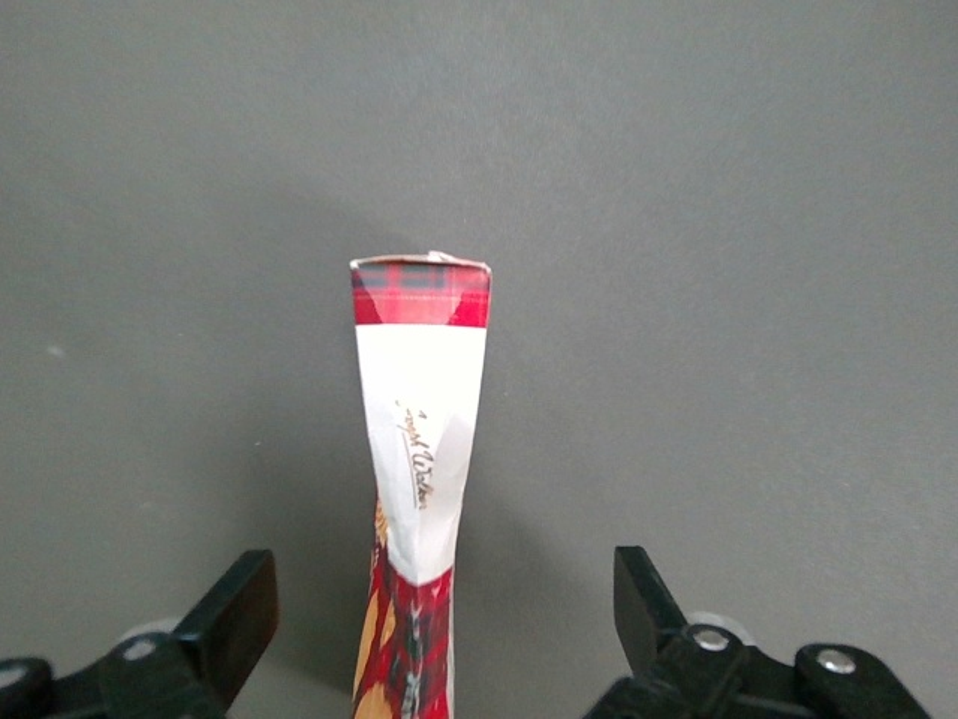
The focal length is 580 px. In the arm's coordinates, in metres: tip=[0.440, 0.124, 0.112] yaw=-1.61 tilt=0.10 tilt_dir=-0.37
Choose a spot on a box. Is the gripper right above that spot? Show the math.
Box: at (415, 493)
Spot straight below the gripper: (441, 545)
Gap right in the image ≈ -0.008 m
Gap up in the image ≈ 0.016 m
Image right, in the arm's axes = (cos(yaw), sin(yaw)) = (cos(-1.61), sin(-1.61)) = (-0.039, -0.999)
Image up, in the arm's axes = (-sin(yaw), cos(yaw)) = (0.999, -0.039)
Move = gap right × image right + gap up × image up = -0.008 × (-0.039, -0.999) + 0.016 × (0.999, -0.039) = (0.016, 0.007) m
Target = tip + move = (0.440, 0.124) + (0.016, 0.007) = (0.456, 0.131) m
Length of the move = √(0.016² + 0.007²) = 0.017 m
Lined up (within 0.02 m)? 0.017 < 0.02, so yes
